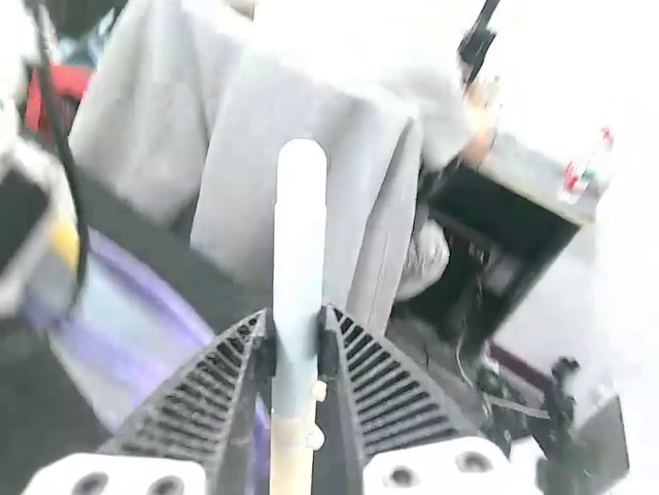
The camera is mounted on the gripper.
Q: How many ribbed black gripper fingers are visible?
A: Two fingers
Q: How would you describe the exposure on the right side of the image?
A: The right side is heavily overexposed, with much of it washed out to white.
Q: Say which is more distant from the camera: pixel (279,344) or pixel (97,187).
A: Pixel (97,187)
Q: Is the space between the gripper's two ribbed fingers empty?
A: No, a slender, pale, round-tipped object is positioned between the fingers.
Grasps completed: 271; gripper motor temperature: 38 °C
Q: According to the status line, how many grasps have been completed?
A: The status line reports that 271 grasps have been completed.
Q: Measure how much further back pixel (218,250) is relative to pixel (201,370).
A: 55.8 cm
